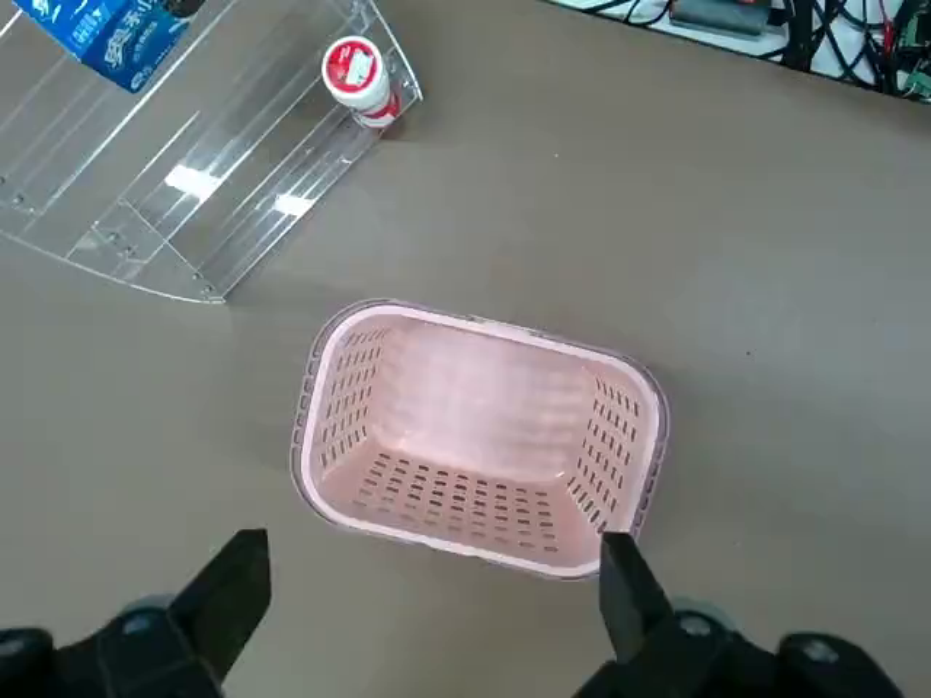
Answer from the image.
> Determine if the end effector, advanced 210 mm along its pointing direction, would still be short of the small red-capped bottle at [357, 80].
yep
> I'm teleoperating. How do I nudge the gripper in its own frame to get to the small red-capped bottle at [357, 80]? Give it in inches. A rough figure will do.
4 to the left, 10 up, 14 forward
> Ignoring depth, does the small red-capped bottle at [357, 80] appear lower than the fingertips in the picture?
nope
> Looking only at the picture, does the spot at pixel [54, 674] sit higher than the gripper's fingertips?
nope
